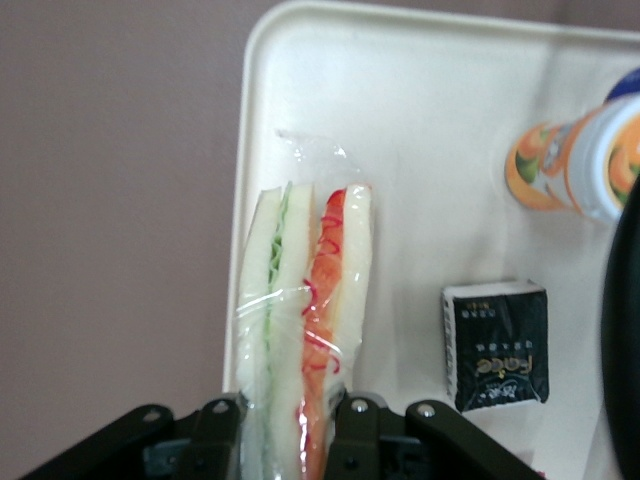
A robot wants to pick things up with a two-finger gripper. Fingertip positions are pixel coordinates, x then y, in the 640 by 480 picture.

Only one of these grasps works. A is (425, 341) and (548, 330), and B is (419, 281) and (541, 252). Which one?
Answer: A

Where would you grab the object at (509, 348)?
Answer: [[411, 306], [561, 284]]

